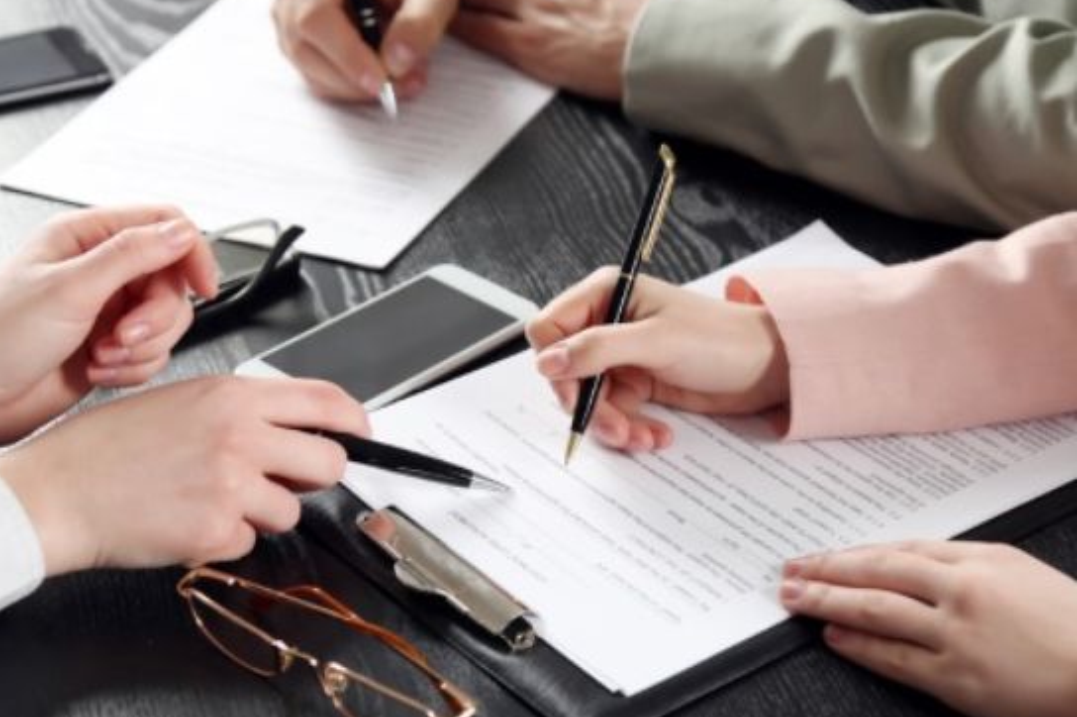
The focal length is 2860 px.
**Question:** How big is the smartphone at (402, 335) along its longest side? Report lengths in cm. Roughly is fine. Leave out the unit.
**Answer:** 13

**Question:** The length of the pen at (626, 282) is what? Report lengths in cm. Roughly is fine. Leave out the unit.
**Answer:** 14

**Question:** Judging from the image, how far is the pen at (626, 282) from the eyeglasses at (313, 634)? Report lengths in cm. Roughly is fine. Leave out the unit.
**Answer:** 21

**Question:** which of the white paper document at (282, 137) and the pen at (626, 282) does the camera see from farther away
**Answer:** white paper document

